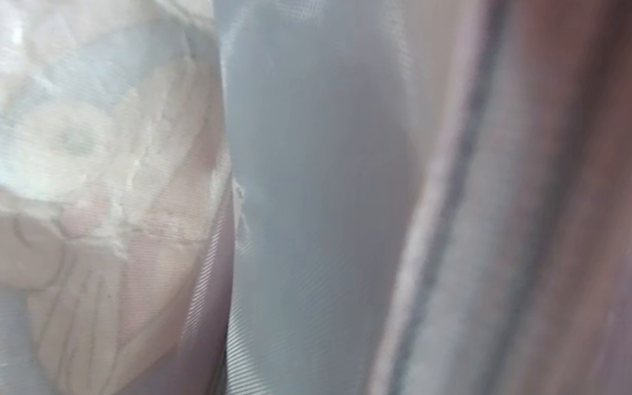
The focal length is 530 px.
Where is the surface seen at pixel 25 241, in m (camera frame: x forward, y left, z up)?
(0.132, 0.070, -0.010)

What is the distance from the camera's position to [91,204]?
0.14 m

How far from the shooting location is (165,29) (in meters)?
0.14

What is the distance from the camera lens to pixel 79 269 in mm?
145

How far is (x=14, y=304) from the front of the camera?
5.16 inches

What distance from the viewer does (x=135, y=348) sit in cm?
16.8

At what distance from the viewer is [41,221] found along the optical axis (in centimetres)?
13.4

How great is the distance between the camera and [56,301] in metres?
0.14

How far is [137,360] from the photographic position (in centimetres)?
17.0

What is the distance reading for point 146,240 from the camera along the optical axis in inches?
6.46

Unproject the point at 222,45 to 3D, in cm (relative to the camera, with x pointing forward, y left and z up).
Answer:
(13.3, 2.2, 3.5)
